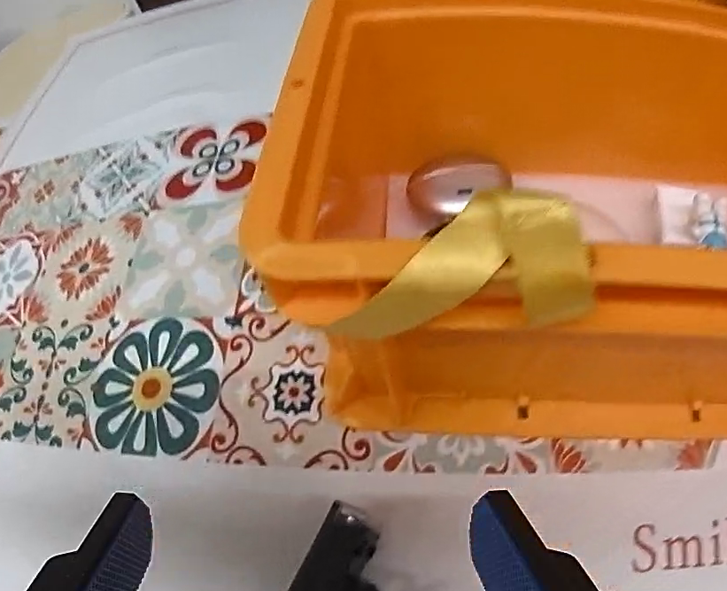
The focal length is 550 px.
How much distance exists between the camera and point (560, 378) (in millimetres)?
233

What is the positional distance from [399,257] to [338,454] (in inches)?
6.05

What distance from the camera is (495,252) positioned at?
5.72 inches

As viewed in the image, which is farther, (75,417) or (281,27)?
(281,27)

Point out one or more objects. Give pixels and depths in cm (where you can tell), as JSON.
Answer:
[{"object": "rounded rose-gold case", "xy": [457, 186]}, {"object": "open orange plastic crate", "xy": [594, 102], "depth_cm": 28.4}, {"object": "tiny pale blue figurine", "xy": [711, 221], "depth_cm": 25.3}]

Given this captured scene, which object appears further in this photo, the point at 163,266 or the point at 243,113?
the point at 243,113

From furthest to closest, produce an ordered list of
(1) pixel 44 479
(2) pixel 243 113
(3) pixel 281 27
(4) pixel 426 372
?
(3) pixel 281 27
(2) pixel 243 113
(1) pixel 44 479
(4) pixel 426 372

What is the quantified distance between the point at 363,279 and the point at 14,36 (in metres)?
1.946

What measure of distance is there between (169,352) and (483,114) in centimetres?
24.0

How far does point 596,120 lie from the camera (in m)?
0.296

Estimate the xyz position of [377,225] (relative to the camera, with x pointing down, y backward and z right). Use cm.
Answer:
(-4.1, -32.2, 0.9)

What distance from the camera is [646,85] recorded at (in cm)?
26.7

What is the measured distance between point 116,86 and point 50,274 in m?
0.263

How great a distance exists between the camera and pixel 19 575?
25.4 cm

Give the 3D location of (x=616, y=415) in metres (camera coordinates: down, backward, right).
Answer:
(0.055, -0.245, 0.126)

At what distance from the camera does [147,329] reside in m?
0.339

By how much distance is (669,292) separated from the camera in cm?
15.9

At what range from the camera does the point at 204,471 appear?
10.99 inches
